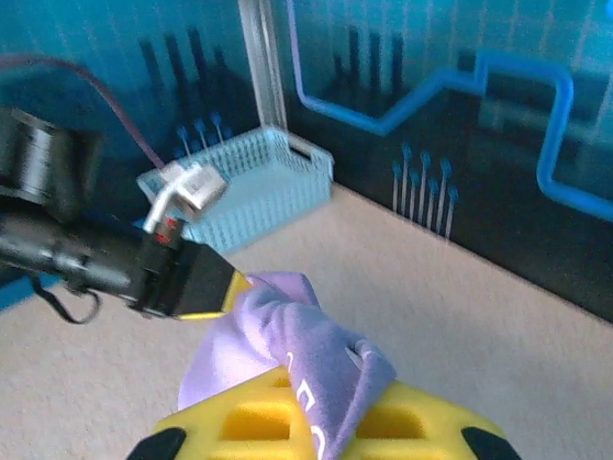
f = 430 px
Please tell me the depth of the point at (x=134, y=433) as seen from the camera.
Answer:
48.4 cm
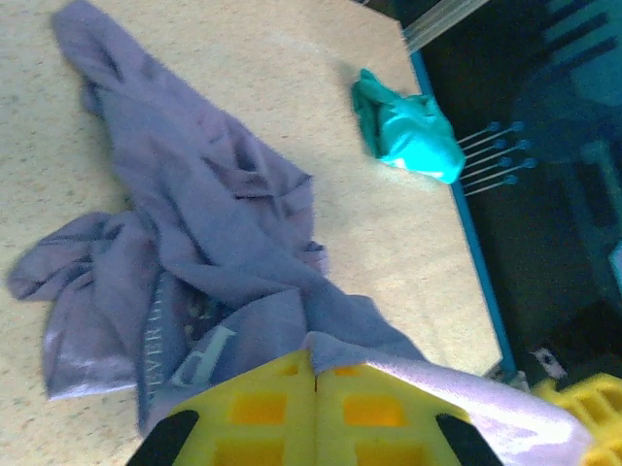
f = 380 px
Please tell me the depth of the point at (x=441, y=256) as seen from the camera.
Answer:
65.0 cm
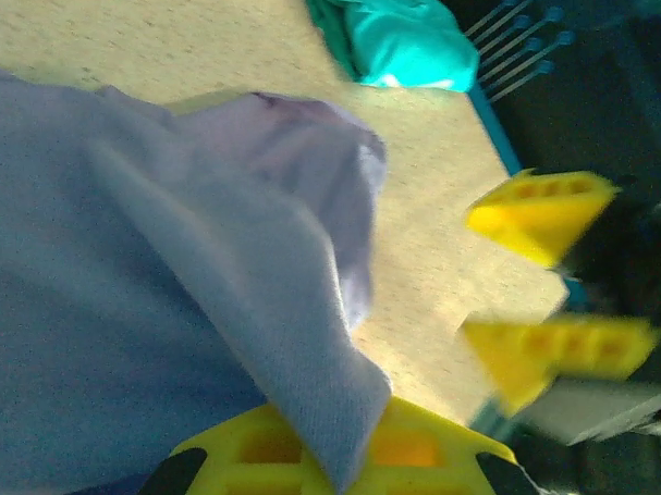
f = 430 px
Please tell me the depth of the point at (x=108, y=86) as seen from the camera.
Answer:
32.6 cm
